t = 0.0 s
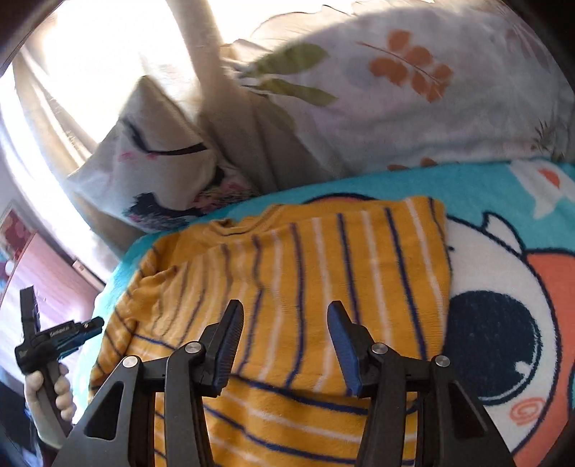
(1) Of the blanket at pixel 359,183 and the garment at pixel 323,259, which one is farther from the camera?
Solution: It's the blanket.
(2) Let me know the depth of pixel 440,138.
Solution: Estimated at 19.4 cm.
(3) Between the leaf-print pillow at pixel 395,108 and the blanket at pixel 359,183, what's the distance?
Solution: Around 11.4 cm.
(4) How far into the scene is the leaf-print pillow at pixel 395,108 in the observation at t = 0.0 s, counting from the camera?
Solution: Roughly 18.3 cm from the viewpoint.
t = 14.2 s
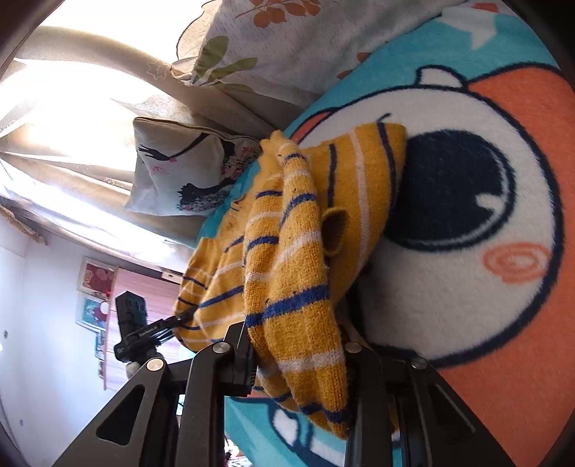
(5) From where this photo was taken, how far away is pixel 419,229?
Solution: Estimated at 11.7 cm.
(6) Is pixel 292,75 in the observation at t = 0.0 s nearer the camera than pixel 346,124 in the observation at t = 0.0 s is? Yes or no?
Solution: Yes
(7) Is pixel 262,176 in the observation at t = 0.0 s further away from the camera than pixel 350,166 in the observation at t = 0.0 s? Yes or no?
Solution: Yes
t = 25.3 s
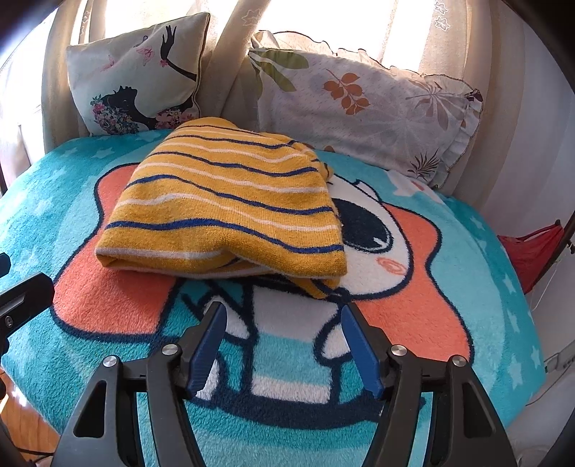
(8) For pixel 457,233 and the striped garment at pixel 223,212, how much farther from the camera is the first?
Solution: Around 14.9 cm deeper.
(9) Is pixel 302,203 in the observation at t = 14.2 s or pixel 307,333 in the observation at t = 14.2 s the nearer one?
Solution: It's pixel 307,333 in the observation at t = 14.2 s.
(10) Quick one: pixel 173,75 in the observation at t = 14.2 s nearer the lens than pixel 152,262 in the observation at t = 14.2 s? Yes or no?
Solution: Yes
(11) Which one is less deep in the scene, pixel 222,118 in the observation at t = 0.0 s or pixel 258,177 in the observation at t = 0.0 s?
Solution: I'd say pixel 222,118 in the observation at t = 0.0 s.
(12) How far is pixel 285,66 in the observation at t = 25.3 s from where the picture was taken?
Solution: Estimated at 28.5 cm.
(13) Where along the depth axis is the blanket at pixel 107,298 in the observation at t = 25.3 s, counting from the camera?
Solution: 13.5 cm or so.
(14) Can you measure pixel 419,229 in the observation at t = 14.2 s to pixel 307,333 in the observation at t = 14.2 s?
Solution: Around 9.6 cm, point to point.
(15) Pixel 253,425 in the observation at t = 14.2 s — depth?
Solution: Depth: 19.2 cm.
